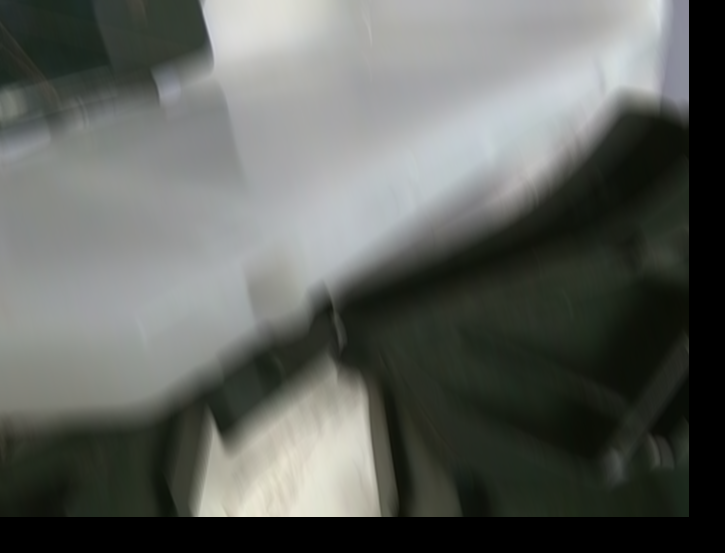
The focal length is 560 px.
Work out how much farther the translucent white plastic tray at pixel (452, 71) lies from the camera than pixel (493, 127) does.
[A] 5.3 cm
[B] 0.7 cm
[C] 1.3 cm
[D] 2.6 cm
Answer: [D] 2.6 cm
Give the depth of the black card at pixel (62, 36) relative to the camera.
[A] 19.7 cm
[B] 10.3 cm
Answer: [B] 10.3 cm
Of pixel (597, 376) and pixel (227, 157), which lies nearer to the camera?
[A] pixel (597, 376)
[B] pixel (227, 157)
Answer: [B] pixel (227, 157)
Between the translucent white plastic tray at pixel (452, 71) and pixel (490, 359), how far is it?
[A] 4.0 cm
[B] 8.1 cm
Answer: [B] 8.1 cm
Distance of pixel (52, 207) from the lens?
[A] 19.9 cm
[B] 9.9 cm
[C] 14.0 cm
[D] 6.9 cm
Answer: [D] 6.9 cm
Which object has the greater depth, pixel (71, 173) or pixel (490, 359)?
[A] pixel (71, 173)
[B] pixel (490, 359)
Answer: [B] pixel (490, 359)
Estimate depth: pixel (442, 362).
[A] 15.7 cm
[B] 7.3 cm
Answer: [A] 15.7 cm
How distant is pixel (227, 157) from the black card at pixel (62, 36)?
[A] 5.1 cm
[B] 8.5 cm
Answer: [A] 5.1 cm
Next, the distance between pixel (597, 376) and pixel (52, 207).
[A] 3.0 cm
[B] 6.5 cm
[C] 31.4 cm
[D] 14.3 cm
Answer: [D] 14.3 cm
